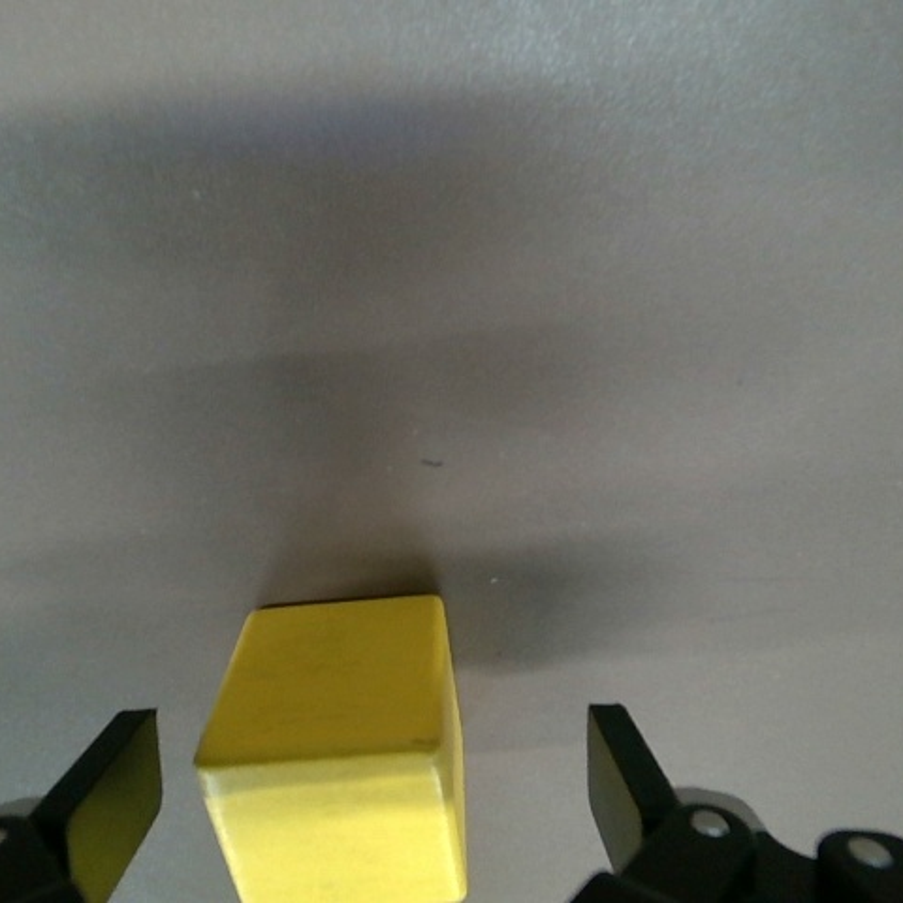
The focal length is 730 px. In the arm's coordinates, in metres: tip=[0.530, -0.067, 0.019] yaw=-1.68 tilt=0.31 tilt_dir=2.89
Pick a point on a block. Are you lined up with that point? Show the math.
Block: pixel (341, 744)
Going straight down, the gripper lands at: (374, 719)
Offset right in the picture ~ -0.005 m
Offset up in the picture ~ 0.010 m, after correcting for the viewing angle (in raw pixels, the point is below the landing spot)
Picture right, in the arm's axes = (cos(yaw), sin(yaw)) = (cos(-1.68), sin(-1.68)) = (-0.109, -0.994)
Picture up, in the arm's axes = (-sin(yaw), cos(yaw)) = (0.994, -0.109)
Move = offset right * picture right + offset up * picture up = -0.005 * (-0.109, -0.994) + 0.010 * (0.994, -0.109) = (0.010, 0.004) m
Goal = tip + move = (0.530, -0.067) + (0.010, 0.004) = (0.540, -0.063) m
Length of the move = sqrt(0.010**2 + 0.004**2) = 0.011 m
Lined up (within 0.02 m)? 0.011 < 0.02, so yes
